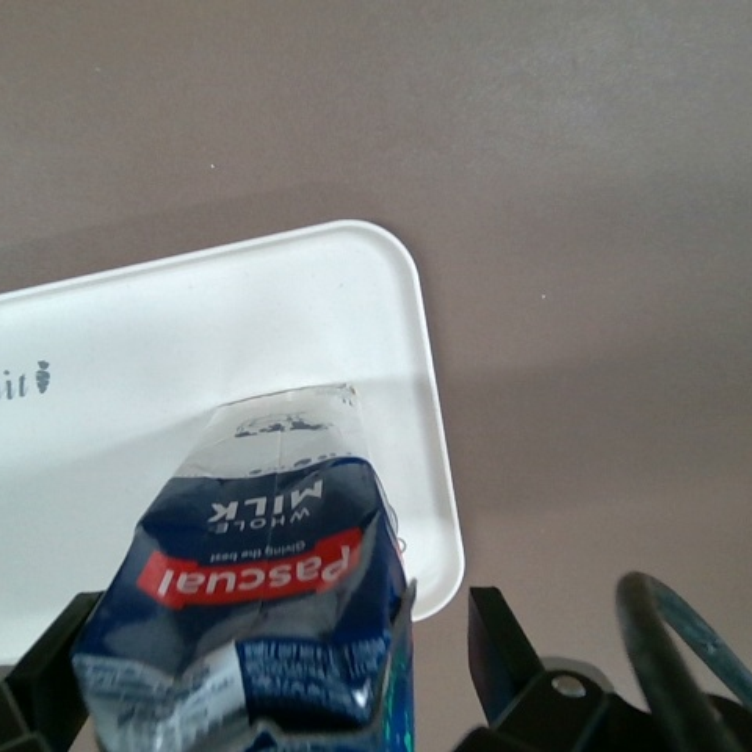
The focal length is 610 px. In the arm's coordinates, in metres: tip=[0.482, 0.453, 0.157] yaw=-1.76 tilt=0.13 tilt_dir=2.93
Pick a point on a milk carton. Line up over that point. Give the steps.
Milk carton: at (256, 611)
Where the gripper would land: (306, 423)
Gap right in the image ≈ -0.004 m
Gap up in the image ≈ 0.025 m (as if seen from straight overhead; perspective puts the point's pixel below the landing spot)
Image right, in the arm's axes = (cos(yaw), sin(yaw)) = (cos(-1.76), sin(-1.76)) = (-0.188, -0.982)
Image up, in the arm's axes = (-sin(yaw), cos(yaw)) = (0.982, -0.188)
Move = gap right · image right + gap up · image up = -0.004 · (-0.188, -0.982) + 0.025 · (0.982, -0.188) = (0.025, -0.001) m
New position = tip + move = (0.482, 0.453) + (0.025, -0.001) = (0.507, 0.452) m
Distance to move = √(0.025² + (-0.001)²) = 0.025 m
Already lined up (within 0.02 m)? 0.025 ≥ 0.02, so no
